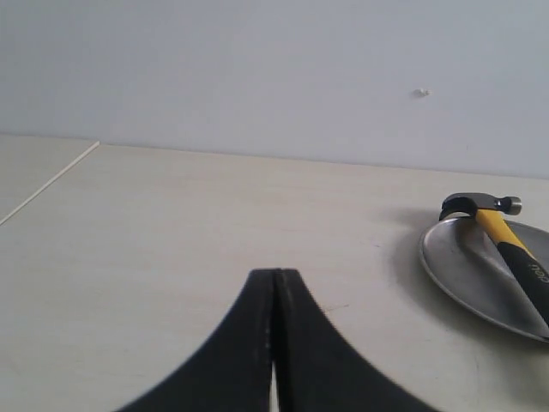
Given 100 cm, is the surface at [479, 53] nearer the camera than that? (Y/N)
Y
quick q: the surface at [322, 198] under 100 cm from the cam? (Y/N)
Y
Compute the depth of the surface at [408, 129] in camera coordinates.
around 65.9 cm
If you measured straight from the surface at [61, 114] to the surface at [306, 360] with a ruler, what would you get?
around 73.9 cm
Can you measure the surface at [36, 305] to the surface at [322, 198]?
around 35.9 cm
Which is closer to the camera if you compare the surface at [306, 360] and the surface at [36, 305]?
the surface at [306, 360]
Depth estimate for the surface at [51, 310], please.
around 38.4 cm
